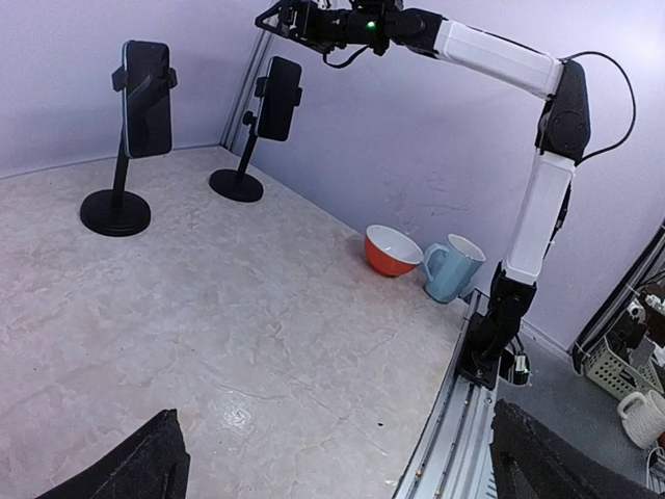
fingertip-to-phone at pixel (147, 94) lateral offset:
223mm left.
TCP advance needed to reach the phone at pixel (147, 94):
358mm.
